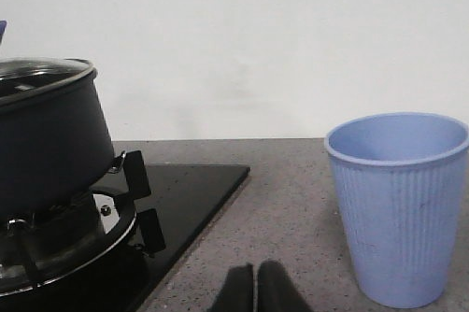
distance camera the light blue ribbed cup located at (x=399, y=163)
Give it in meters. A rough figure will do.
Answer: I'd say 0.23 m.
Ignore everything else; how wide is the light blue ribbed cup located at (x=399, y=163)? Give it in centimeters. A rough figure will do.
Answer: Probably around 7 cm.
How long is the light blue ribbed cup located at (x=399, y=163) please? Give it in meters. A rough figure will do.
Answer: 0.12 m or so.
